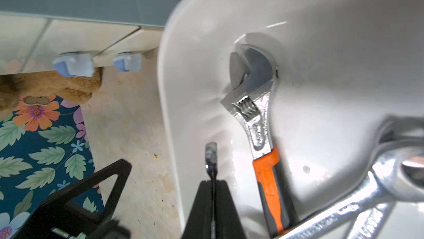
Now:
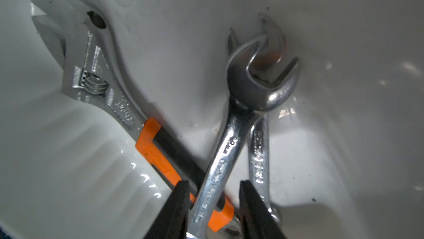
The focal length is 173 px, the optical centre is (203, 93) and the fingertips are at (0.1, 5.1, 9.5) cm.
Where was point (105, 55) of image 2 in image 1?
[269, 93]
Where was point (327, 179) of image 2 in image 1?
out of view
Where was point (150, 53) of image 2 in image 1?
[300, 104]
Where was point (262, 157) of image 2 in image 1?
[369, 233]
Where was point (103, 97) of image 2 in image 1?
[247, 117]
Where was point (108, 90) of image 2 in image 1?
[254, 116]
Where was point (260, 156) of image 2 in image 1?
[368, 231]
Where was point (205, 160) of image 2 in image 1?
[302, 203]
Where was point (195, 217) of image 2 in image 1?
out of view
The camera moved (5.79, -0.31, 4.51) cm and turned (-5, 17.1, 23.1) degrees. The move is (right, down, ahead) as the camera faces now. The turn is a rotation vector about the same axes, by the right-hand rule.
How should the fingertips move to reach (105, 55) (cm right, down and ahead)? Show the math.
Same point in image 1: (269, 93)
Lens distortion: small
With the camera's turn undone = (269, 93) rotated by (5, -17.1, -23.1) degrees = (208, 64)
Parallax in x = 208 - 105 = 103 px
Pixels from centre = 208 - 203 = 5 px
Depth = (focal length × move right - pixels from centre × move ahead) / parallax = (173 × 5.79 - 5 × 4.51) / 103 = (1001.67 - 22.55) / 103 = 979.12 / 103 = 9.5 cm
Right of the camera = (x - centre x) × depth / focal length = (105 - 203) × 9.5 / 173 = -5.4 cm
Down from the camera = (y - centre y) × depth / focal length = (55 - 93) × 9.5 / 173 = -2.1 cm
Offset = (right, down, depth) - fingertips = (-5.4, -2.1, 9.5) - (0.1, 5.1, 9.5) = (-5.5, -7.2, 0.0) cm
Would the fingertips close on that exact spot? no
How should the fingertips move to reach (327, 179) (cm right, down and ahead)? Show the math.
Same point in image 1: out of view, so can't triangulate
Depth ≈ 10.2 cm
Right of the camera ≈ 7.3 cm
Down from the camera ≈ 4.8 cm
Offset = (right, down, depth) - fingertips = (7.3, 4.8, 10.2) - (0.1, 5.1, 9.5) = (7.2, -0.3, 0.7) cm
Would the fingertips close on that exact spot? no
